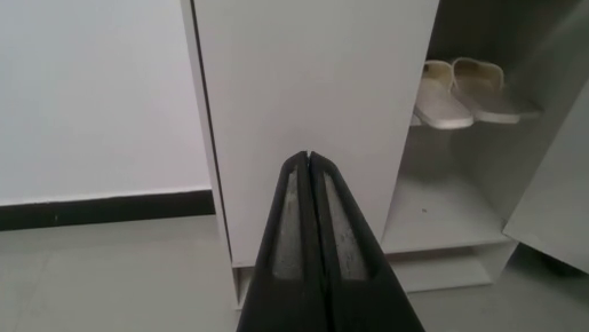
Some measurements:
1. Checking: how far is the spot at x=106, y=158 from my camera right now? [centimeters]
Approximately 74.8 centimeters.
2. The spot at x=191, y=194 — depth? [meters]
Estimated at 0.820 meters.
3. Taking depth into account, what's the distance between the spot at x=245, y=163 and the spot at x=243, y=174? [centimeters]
That's roughly 1.8 centimeters.
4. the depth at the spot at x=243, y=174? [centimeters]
Around 47.2 centimeters.
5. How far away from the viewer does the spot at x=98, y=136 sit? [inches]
28.3 inches, roughly.
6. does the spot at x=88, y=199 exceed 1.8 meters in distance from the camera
no
